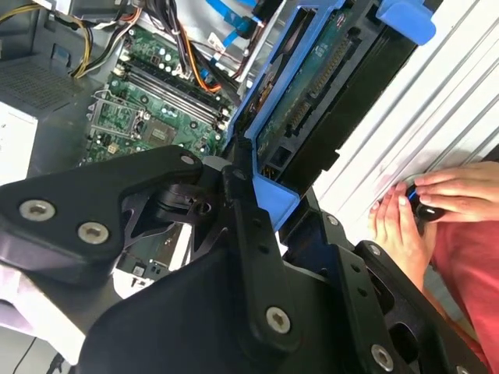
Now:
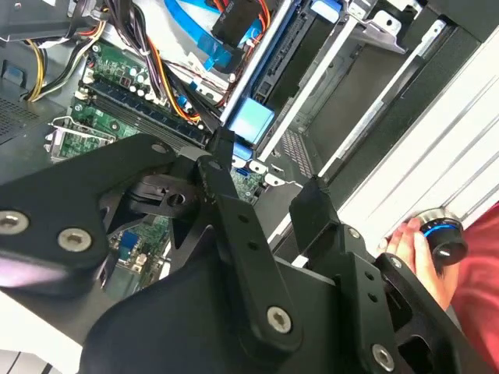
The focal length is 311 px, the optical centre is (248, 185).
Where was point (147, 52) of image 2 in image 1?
[178, 32]
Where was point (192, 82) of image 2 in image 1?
[213, 58]
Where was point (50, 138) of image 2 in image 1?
[92, 108]
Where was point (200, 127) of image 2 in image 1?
[218, 98]
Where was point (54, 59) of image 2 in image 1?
[96, 42]
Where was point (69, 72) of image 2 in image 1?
[108, 52]
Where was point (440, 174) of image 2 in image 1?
[424, 141]
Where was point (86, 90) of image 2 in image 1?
[123, 67]
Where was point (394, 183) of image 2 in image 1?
[384, 150]
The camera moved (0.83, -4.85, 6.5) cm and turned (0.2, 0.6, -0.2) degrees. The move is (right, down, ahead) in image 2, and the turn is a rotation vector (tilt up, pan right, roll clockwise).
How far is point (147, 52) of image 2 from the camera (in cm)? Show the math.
Match in image 1: (178, 32)
Lens distortion: small
Corrected for the turn = (178, 32) rotated by (-0.2, -0.6, 0.2) degrees = (175, 33)
Disparity in x = 175 - 147 = 28 px
Pixels from centre = 175 - 248 = -73 px
Depth = (focal length * move right - pixels from centre * move ahead) / disparity = (311 * 0.83 - (-73) * 6.5) / 28 = (258.13 - (-474.5)) / 28 = 732.63 / 28 = 26.2 cm
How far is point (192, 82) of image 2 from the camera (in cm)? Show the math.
Match in image 1: (213, 58)
Lens distortion: small
Corrected for the turn = (213, 58) rotated by (-0.2, -0.6, 0.2) degrees = (210, 59)
Disparity in y = 59 - 82 = -23 px
Pixels from centre = 59 - 185 = -126 px
Depth = (focal length * move down - pixels from centre * move ahead) / disparity = (311 * (-4.85) - (-126) * 6.5) / (-23) = (-1508.35 - (-819)) / (-23) = -689.35 / (-23) = 30.0 cm
